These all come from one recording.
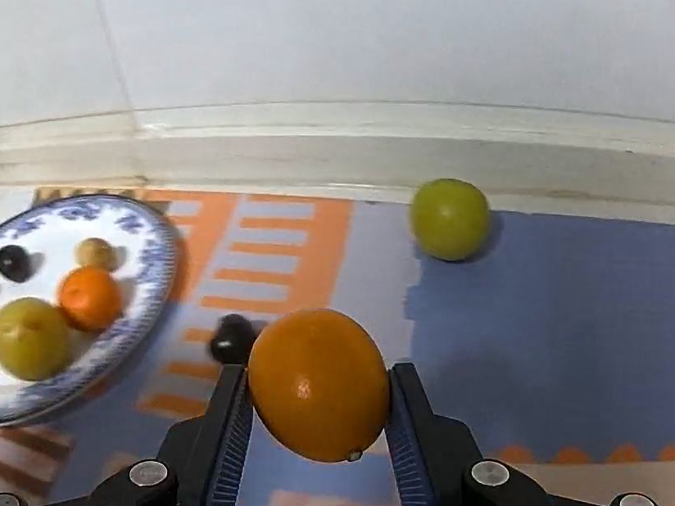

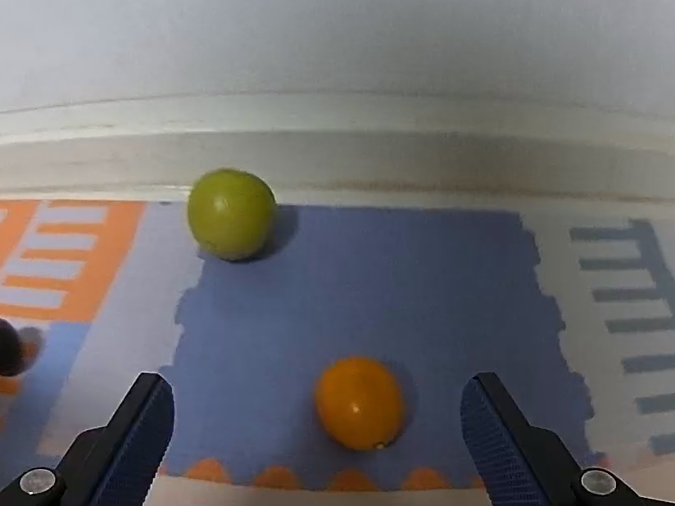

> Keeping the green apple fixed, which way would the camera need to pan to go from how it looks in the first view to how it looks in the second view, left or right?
Right
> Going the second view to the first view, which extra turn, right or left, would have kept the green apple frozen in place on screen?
Right
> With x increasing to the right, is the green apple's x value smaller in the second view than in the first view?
Yes
